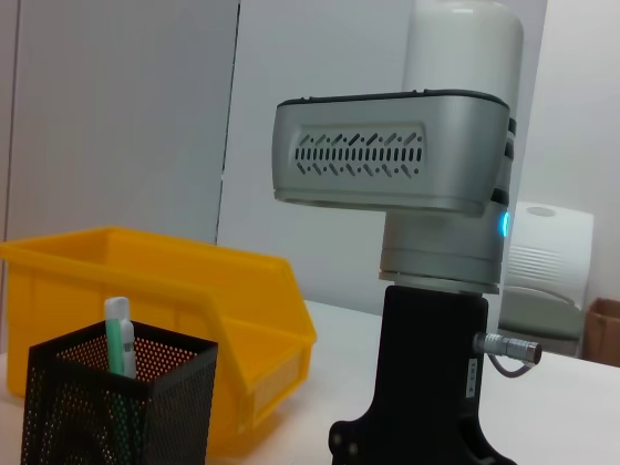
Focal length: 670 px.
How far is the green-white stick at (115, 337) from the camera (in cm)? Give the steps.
Real size ~ 1.4 cm
Edges: (106, 338), (132, 337)
Apparent size = sqrt((132 - 106)**2 + (338 - 337)**2) = 26 px
Distance from the camera = focal length * real size / apparent size = 670 * 1.4 / 26 = 36.1 cm
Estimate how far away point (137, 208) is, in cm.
77.2
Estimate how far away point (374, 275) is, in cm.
90.4
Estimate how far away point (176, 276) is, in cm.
59.1
